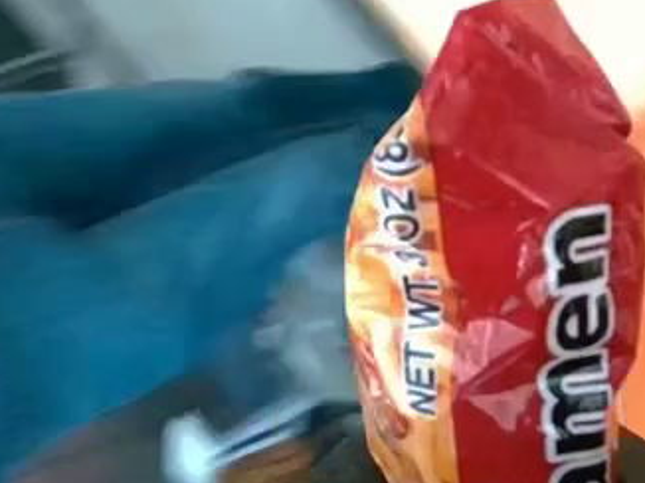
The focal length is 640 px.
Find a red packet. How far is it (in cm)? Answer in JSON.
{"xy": [505, 341], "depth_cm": 6.3}
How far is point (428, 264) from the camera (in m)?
0.07
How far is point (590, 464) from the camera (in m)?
0.07
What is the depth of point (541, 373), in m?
0.06
